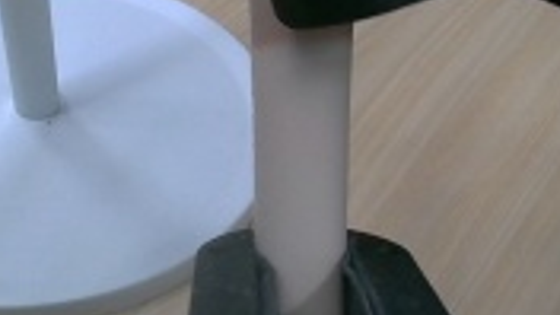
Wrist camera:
what is distance of the spot at pixel (294, 36) to the camera
Report lengths in m. Reply in plain English.
Roughly 0.086m from the viewpoint.
how far between the spot at pixel (265, 65) and the spot at pixel (497, 14)
Report lengths in m. Reply in plain English.
I get 0.359m.
depth of the spot at pixel (265, 65)
Report lengths in m. Reply in plain English.
The camera is 0.088m from the spot at pixel (265, 65).
Relative to the camera, is the spot at pixel (497, 14) farther off than the spot at pixel (132, 147)? (yes/no)
yes
What's the depth to the spot at pixel (558, 221), in m? Reply in plain English.
0.307m or so.
What distance separates the spot at pixel (144, 103) from the camera, in m? Reply in plain English.
Maybe 0.304m.
Roughly how far is the spot at pixel (132, 147) from the spot at pixel (294, 36) in the actual scene, in m? Reply in plain English.
Straight line: 0.208m.
depth from camera for the spot at pixel (224, 297)
Report lengths in m. Reply in plain English.
Looks like 0.080m.
